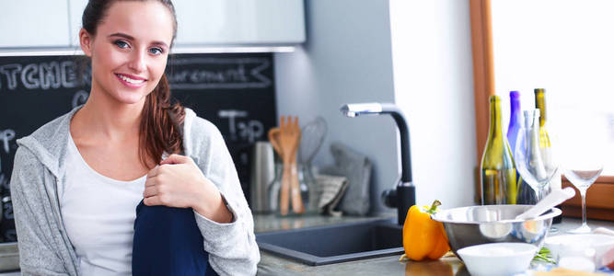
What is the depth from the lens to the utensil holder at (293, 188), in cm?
222.9
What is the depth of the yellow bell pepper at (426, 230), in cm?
127.0
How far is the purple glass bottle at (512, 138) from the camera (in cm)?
160.1
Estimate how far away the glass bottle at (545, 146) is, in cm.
159.7
